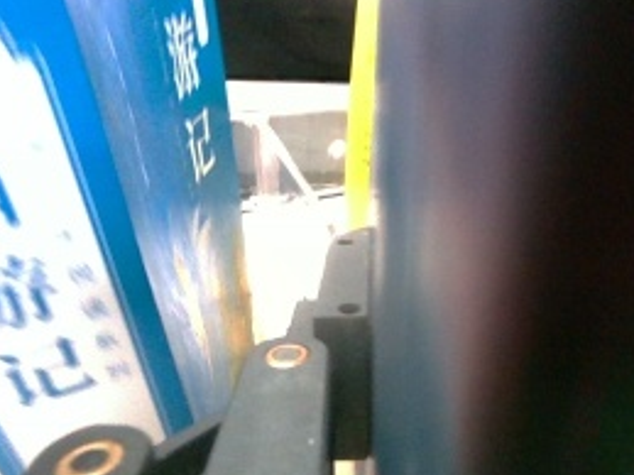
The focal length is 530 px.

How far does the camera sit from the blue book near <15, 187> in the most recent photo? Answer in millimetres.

66

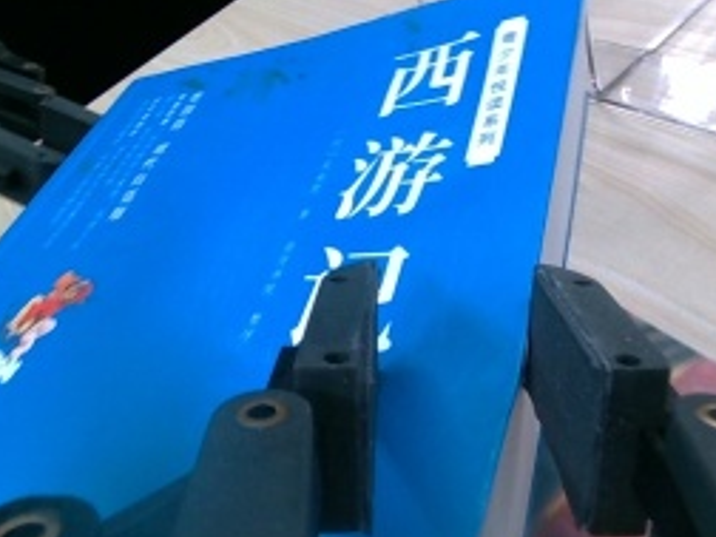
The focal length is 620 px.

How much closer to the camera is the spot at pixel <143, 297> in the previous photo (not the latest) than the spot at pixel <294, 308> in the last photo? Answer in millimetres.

34

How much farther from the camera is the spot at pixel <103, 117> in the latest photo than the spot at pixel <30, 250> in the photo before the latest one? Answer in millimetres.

166

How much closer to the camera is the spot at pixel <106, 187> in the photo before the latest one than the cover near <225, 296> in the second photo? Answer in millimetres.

57

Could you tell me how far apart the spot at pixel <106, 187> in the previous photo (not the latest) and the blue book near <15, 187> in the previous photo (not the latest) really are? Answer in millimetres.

10

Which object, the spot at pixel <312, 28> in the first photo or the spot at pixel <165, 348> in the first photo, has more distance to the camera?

spot at pixel <312, 28> in the first photo

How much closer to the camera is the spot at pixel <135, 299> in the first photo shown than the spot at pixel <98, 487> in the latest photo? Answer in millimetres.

23

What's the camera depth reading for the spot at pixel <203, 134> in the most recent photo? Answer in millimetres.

192

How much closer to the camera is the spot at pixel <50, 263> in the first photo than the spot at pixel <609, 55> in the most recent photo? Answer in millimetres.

229

